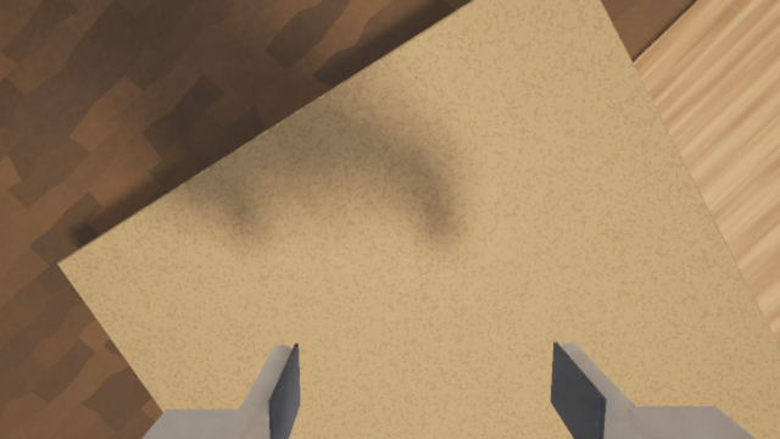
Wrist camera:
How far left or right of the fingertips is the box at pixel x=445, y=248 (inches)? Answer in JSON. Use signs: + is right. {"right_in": 0.5}
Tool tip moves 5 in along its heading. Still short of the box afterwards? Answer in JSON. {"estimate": false}
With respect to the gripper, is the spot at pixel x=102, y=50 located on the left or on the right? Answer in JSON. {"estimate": "left"}
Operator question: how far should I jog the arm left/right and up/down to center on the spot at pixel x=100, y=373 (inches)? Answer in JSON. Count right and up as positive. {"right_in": -5.5, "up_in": -1.8}
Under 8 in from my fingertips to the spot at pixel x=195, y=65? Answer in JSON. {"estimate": true}
